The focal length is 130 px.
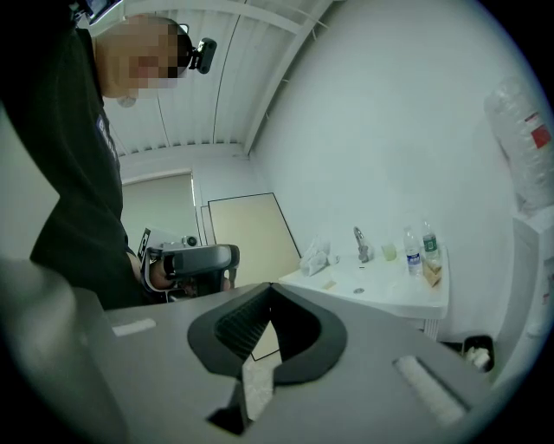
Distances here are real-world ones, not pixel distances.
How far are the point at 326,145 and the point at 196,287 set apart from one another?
4.007 ft

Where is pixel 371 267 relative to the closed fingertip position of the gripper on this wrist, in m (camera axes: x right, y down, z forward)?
(0.620, 0.247, 0.590)

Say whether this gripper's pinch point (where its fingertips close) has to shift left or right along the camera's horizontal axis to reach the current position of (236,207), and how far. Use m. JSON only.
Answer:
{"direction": "left", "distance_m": 0.478}

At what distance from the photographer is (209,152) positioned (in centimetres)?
189.2

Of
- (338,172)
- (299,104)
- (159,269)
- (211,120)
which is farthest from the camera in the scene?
(211,120)

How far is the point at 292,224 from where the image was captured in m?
1.591

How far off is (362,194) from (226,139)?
2172mm

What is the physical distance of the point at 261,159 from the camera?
196.1 centimetres

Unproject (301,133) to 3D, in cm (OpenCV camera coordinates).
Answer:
(26.7, -87.9, 117.7)

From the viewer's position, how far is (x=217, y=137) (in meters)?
1.827

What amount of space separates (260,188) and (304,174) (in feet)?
3.099

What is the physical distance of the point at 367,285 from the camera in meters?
0.707

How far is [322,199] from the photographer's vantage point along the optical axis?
113.8 centimetres

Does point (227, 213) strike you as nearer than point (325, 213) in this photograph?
No

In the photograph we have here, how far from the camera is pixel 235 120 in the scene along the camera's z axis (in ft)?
5.297

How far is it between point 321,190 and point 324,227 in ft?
1.128

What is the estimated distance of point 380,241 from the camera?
739 millimetres

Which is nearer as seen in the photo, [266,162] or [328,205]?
[328,205]

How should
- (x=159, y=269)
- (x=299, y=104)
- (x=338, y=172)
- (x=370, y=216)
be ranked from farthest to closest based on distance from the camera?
1. (x=299, y=104)
2. (x=338, y=172)
3. (x=370, y=216)
4. (x=159, y=269)

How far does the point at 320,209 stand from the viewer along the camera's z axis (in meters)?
1.170

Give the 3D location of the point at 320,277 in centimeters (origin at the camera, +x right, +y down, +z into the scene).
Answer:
(36.0, 45.8, 96.1)

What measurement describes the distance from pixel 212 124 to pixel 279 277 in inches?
89.31

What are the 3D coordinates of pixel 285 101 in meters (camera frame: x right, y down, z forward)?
(0.118, -1.439, 1.251)

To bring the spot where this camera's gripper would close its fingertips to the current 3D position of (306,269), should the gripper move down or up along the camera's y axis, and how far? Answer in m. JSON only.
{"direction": "down", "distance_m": 0.332}

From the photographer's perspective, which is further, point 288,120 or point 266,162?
point 266,162

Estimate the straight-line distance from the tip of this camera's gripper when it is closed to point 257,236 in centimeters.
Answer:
142.5

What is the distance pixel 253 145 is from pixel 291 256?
6.404 ft
